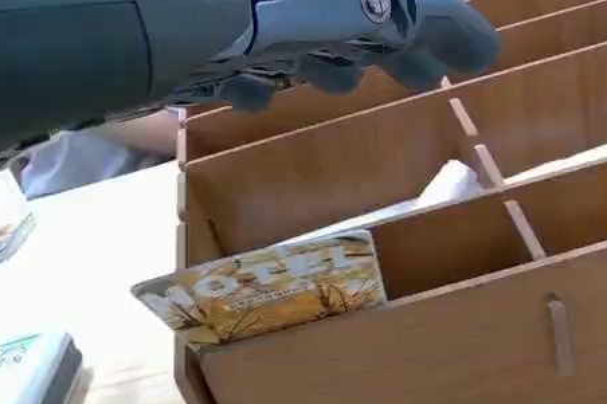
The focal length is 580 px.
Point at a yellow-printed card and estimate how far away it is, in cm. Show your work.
Location: (261, 290)
Opposite edges: (159, 316), (379, 263)
Apparent span = sqrt((379 - 159)^2 + (316 - 263)^2) = 226 px
True span: about 4.9 cm
Depth = focal length * true span / apparent span = 580 * 4.9 / 226 = 12.6 cm
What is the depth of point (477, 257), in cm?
15.3
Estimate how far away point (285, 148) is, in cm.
18.7
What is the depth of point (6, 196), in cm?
59.2
